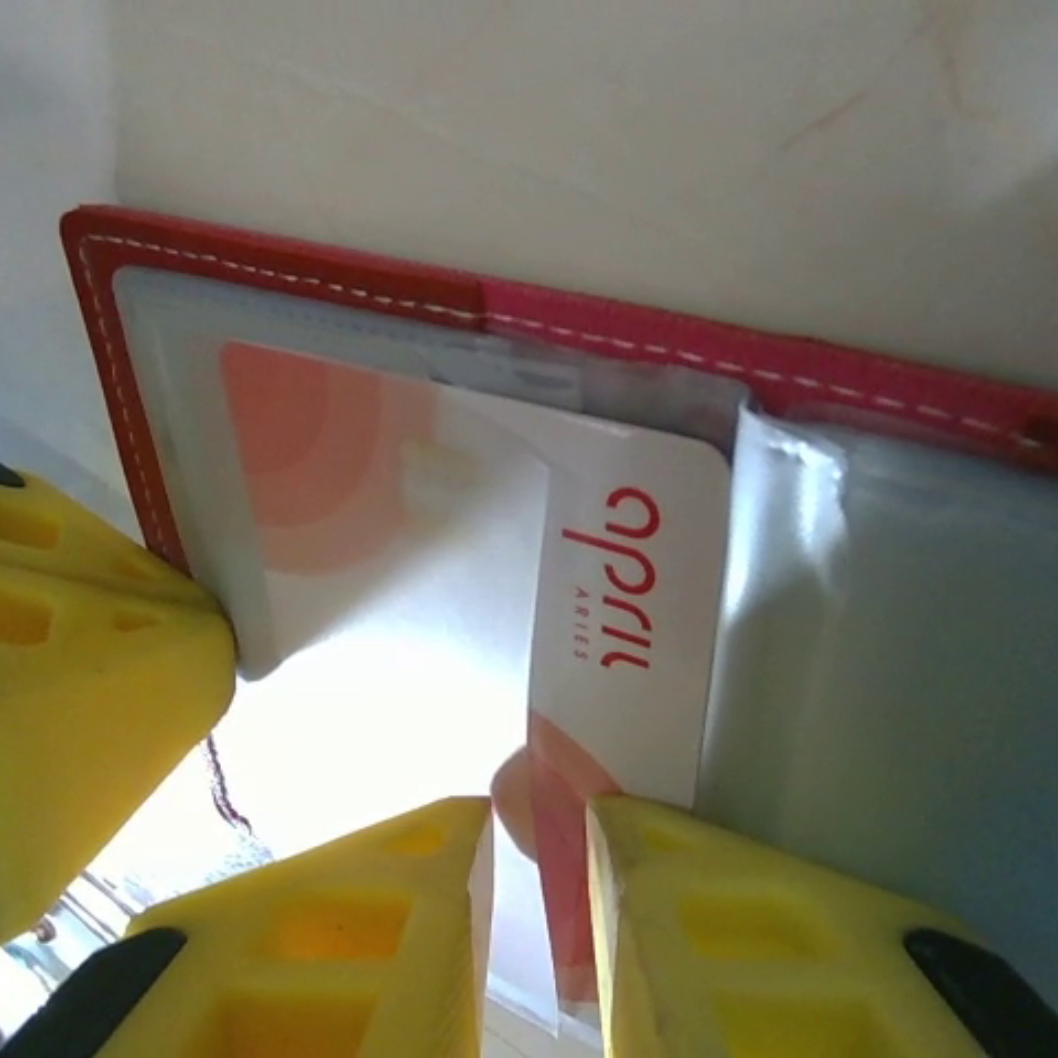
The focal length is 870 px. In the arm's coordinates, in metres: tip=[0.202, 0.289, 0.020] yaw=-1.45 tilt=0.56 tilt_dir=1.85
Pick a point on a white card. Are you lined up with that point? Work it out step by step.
White card: pixel (638, 583)
Going straight down, the gripper lands at: (570, 806)
Error right in the picture ≈ 0.006 m
Error up in the picture ≈ 0.034 m
Picture right, in the arm's axes = (cos(yaw), sin(yaw)) = (cos(-1.45), sin(-1.45)) = (0.121, -0.993)
Picture up, in the arm's axes = (-sin(yaw), cos(yaw)) = (0.993, 0.121)
Move = error right * picture right + error up * picture up = 0.006 * (0.121, -0.993) + 0.034 * (0.993, 0.121) = (0.034, -0.002) m
New position = tip + move = (0.202, 0.289) + (0.034, -0.002) = (0.236, 0.287) m
Distance to move = sqrt(0.034^2 + (-0.002)^2) = 0.034 m
Lined up (within 0.02 m)? 0.034 >= 0.02, so no
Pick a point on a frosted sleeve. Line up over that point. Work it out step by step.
Frosted sleeve: pixel (364, 554)
Going straight down, the gripper lands at: (570, 806)
Error right in the picture ≈ -0.027 m
Error up in the picture ≈ 0.024 m
Picture right, in the arm's axes = (cos(yaw), sin(yaw)) = (cos(-1.45), sin(-1.45)) = (0.121, -0.993)
Picture up, in the arm's axes = (-sin(yaw), cos(yaw)) = (0.993, 0.121)
Move = error right * picture right + error up * picture up = -0.027 * (0.121, -0.993) + 0.024 * (0.993, 0.121) = (0.021, 0.030) m
New position = tip + move = (0.202, 0.289) + (0.021, 0.030) = (0.223, 0.319) m
Distance to move = sqrt(0.021^2 + 0.030^2) = 0.037 m
Lined up already (within 0.02 m)? 0.037 >= 0.02, so no
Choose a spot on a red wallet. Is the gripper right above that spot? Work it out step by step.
Red wallet: pixel (825, 364)
Going straight down, the gripper lands at: (570, 806)
Error right in the picture ≈ 0.019 m
Error up in the picture ≈ 0.055 m
Picture right, in the arm's axes = (cos(yaw), sin(yaw)) = (cos(-1.45), sin(-1.45)) = (0.121, -0.993)
Picture up, in the arm's axes = (-sin(yaw), cos(yaw)) = (0.993, 0.121)
Move = error right * picture right + error up * picture up = 0.019 * (0.121, -0.993) + 0.055 * (0.993, 0.121) = (0.057, -0.012) m
New position = tip + move = (0.202, 0.289) + (0.057, -0.012) = (0.259, 0.277) m
Distance to move = sqrt(0.057^2 + (-0.012)^2) = 0.058 m
Lined up (within 0.02 m)? 0.058 >= 0.02, so no
